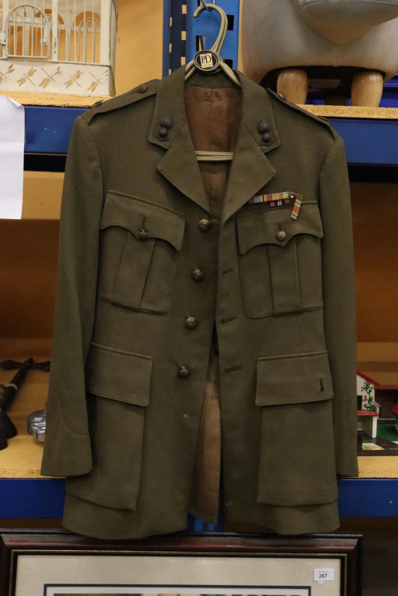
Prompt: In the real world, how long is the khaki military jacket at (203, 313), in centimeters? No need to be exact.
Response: 74 centimeters

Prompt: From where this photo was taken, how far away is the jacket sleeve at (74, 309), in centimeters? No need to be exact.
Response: 130 centimeters

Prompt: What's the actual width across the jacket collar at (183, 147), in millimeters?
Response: 218 millimeters

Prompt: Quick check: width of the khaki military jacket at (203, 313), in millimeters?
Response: 497 millimeters

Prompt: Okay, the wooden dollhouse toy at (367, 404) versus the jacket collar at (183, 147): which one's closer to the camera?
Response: the jacket collar

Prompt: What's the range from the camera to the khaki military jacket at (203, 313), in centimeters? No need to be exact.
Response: 135 centimeters

